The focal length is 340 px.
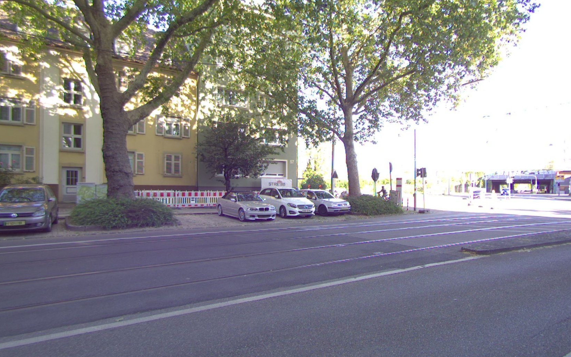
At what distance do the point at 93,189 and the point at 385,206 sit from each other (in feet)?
52.5

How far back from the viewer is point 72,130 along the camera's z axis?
25.4m

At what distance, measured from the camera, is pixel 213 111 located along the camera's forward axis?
28.5m

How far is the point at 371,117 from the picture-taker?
24.6 metres

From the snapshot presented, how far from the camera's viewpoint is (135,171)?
83.3 feet

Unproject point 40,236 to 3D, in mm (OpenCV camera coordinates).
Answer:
(-7089, 1624, 9754)

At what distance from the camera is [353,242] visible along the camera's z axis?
8.64 meters

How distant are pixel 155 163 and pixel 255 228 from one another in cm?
1735

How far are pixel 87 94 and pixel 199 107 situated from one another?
310 inches

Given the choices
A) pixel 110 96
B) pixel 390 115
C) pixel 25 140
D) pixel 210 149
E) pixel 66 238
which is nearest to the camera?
pixel 66 238

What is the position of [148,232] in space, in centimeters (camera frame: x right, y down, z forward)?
(-423, 160, 1047)

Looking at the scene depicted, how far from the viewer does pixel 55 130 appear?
2251cm

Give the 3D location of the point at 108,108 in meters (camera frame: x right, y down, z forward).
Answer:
(-7.26, -2.76, 13.93)

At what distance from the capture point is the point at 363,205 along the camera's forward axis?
2008cm

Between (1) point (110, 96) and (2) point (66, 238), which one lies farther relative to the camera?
(1) point (110, 96)

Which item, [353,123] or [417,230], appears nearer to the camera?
[417,230]

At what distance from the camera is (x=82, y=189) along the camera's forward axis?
610 inches

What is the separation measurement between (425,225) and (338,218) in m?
4.91

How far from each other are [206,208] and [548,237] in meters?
15.8

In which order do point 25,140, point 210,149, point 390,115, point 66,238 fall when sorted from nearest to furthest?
point 66,238 → point 25,140 → point 210,149 → point 390,115

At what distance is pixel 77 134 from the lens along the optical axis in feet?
76.9

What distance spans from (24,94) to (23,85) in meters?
0.60

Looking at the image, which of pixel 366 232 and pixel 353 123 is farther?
pixel 353 123
